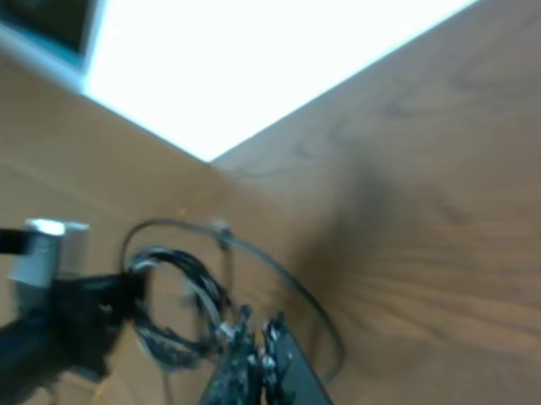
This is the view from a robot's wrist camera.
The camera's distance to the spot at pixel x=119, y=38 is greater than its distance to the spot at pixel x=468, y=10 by 30.3 centimetres.
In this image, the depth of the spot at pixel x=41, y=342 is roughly 32.1 centimetres.
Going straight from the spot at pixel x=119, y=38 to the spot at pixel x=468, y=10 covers 56.5 centimetres.
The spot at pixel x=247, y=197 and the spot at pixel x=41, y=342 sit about 47.5 centimetres from each other.
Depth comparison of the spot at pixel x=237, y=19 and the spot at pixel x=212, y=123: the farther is the spot at pixel x=212, y=123.
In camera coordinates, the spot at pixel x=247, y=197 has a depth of 76.3 centimetres.
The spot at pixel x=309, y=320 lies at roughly 43.6 centimetres from the camera.
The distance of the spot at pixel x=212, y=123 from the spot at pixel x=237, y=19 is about 34.1 centimetres.
